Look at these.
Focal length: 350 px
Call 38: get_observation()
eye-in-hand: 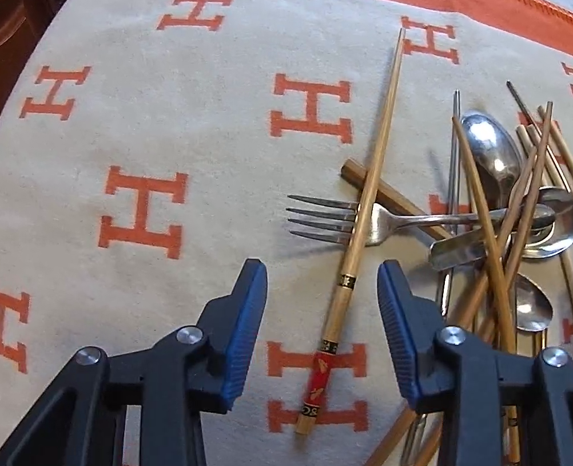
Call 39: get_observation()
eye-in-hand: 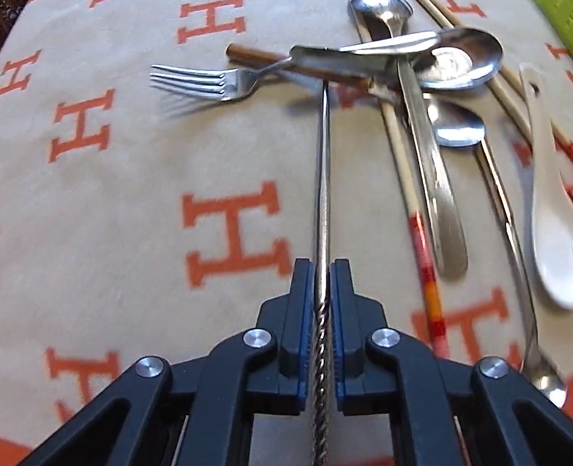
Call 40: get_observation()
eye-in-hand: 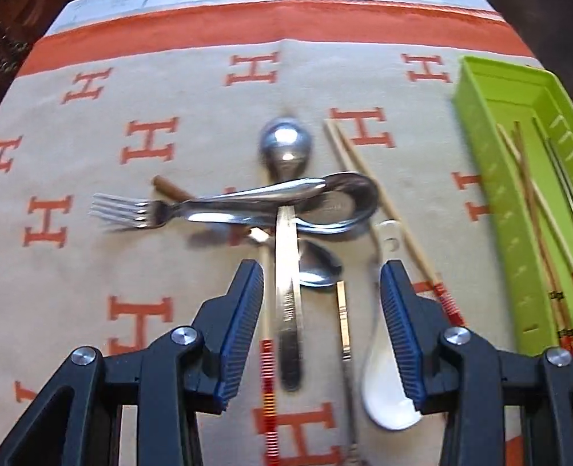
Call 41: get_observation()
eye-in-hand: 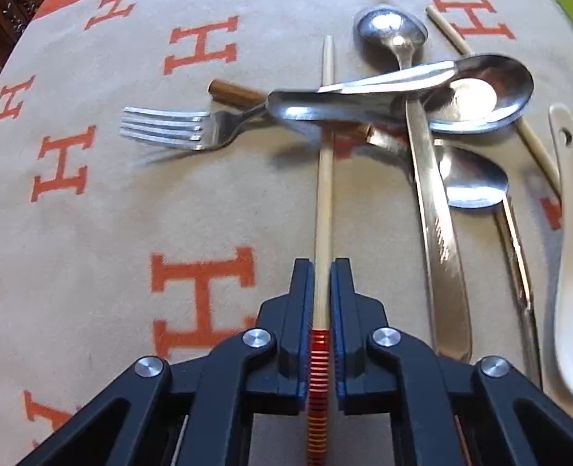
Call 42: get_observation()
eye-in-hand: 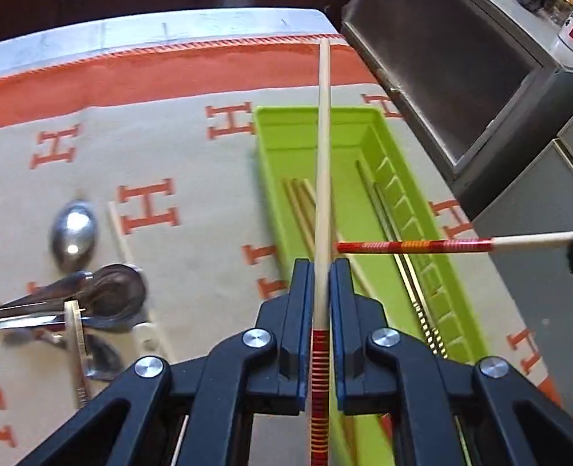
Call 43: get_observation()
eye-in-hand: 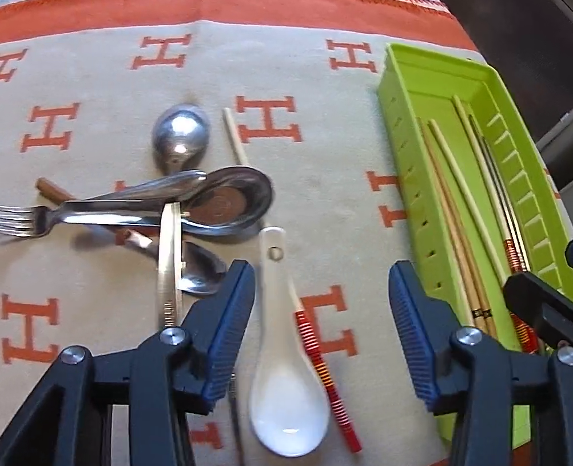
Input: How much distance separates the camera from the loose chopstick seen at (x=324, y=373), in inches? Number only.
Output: 7.4
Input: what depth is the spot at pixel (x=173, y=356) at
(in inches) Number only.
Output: 3.1
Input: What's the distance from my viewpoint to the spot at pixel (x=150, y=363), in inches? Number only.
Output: 2.9
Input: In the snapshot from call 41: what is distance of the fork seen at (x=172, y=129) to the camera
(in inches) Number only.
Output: 6.3
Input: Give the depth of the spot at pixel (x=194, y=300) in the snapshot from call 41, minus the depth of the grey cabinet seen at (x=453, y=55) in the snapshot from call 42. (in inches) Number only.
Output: -17.7
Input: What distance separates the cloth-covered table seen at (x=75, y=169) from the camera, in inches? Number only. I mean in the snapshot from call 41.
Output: 6.7
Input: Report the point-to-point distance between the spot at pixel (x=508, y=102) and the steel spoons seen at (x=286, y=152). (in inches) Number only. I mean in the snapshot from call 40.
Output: 9.4
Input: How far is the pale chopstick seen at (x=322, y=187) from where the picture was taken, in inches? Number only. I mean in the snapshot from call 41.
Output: 5.7
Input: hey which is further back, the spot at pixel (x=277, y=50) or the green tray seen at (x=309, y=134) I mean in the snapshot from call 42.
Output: spot at pixel (x=277, y=50)
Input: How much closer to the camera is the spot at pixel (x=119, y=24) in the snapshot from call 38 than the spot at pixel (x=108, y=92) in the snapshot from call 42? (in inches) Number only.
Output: 4.2
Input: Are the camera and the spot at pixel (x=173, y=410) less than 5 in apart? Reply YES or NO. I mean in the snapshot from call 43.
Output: YES
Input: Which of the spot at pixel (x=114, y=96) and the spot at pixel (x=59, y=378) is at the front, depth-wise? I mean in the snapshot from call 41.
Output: spot at pixel (x=59, y=378)
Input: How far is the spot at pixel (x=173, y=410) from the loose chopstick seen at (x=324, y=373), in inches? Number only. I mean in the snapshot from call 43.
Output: 5.5
